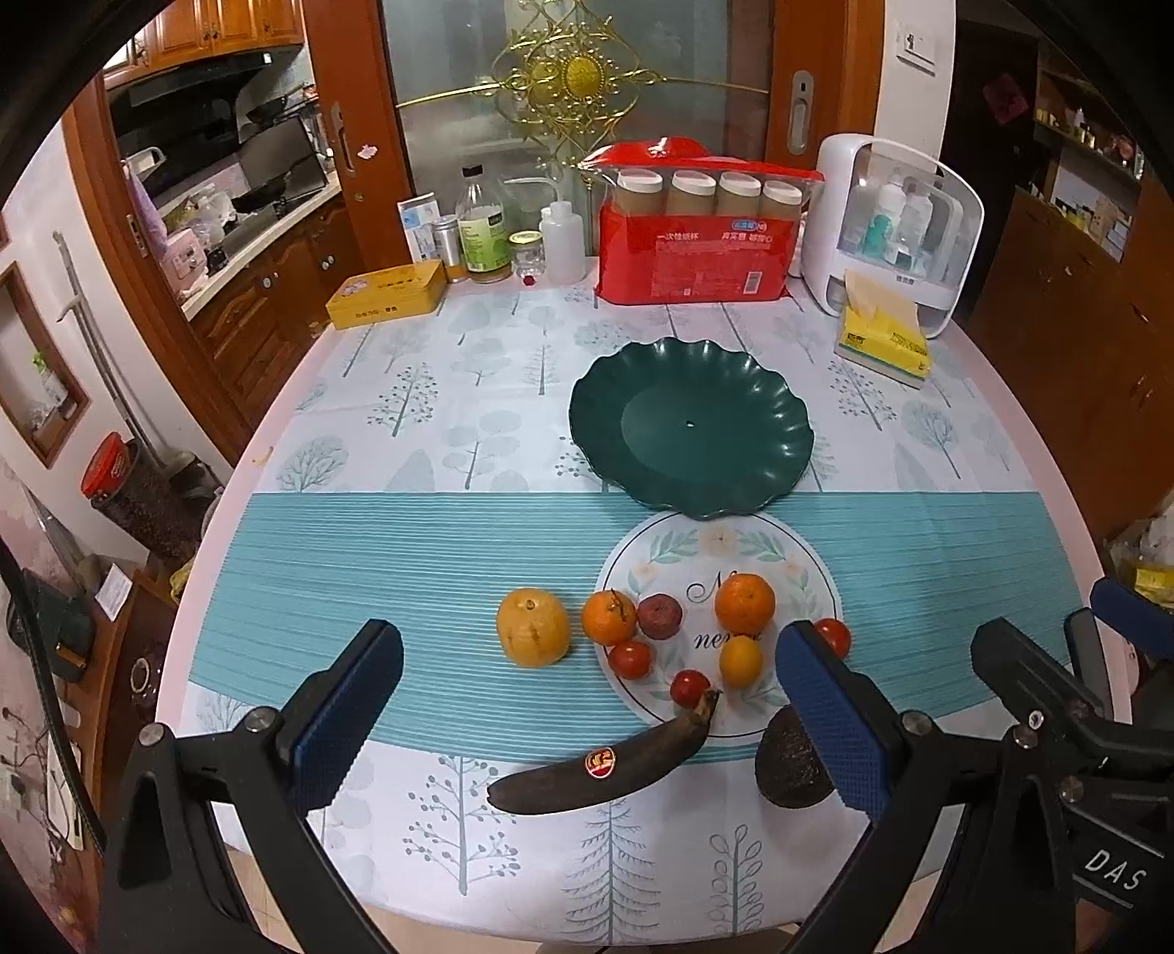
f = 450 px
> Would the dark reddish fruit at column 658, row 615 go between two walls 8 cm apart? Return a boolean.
True
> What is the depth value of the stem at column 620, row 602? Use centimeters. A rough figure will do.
The depth is 30 cm.
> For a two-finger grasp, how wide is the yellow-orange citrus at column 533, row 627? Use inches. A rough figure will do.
It's about 2 in across.
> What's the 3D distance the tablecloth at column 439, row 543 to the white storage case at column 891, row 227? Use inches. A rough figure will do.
They're about 30 in apart.
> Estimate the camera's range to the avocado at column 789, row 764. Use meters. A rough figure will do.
0.21 m from the camera.
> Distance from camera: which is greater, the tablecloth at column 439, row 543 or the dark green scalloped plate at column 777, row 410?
It's the dark green scalloped plate.
